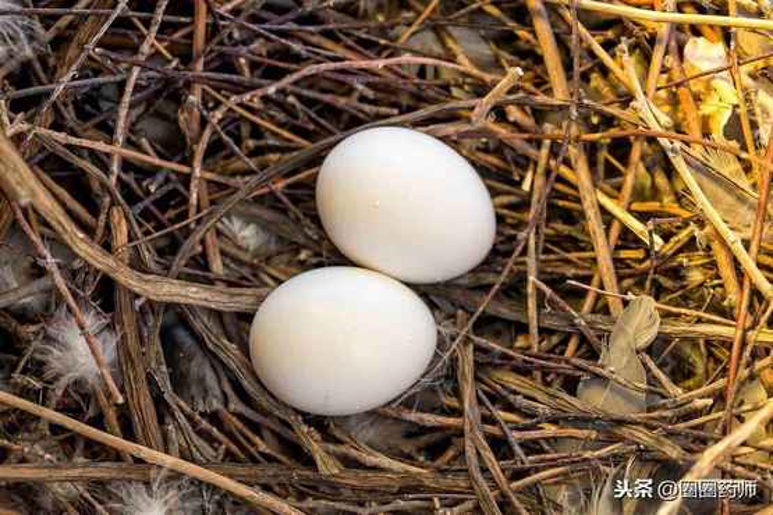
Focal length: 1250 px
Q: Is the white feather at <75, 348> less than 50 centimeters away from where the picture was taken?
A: yes
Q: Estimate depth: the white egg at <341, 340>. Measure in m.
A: 0.252 meters
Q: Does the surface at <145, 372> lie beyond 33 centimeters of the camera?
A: no
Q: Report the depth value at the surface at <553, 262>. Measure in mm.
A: 284 millimeters
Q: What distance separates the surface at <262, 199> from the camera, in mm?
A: 291 millimeters
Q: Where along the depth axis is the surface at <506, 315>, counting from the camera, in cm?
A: 27.7 centimeters
